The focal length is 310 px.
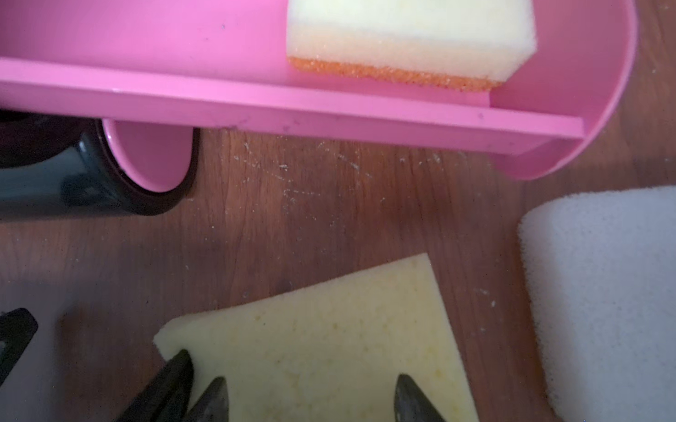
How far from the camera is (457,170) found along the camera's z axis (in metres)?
0.137

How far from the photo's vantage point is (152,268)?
0.147 meters

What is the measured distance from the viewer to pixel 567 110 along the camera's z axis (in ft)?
0.263

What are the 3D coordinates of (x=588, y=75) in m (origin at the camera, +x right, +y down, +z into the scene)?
(0.057, -0.029, 0.077)

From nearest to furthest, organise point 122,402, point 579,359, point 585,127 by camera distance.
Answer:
point 585,127
point 579,359
point 122,402

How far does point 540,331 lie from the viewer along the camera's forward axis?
108 millimetres

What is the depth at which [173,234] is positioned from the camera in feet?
0.489

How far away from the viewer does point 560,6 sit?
0.276 ft

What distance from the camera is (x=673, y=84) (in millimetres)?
133

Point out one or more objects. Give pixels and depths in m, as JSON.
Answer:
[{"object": "white sponge", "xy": [650, 320], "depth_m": 0.096}, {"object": "table", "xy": [317, 196], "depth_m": 0.143}]

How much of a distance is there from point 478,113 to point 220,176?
12.2 centimetres

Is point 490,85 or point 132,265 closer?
point 490,85

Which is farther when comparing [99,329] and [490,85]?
[99,329]

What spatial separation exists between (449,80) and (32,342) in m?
0.225

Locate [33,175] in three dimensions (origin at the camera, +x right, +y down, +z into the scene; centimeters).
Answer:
(-10.0, -1.1, 9.3)

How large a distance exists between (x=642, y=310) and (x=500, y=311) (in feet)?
0.125

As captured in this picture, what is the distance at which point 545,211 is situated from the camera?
0.113 m

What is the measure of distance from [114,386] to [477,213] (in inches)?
7.10
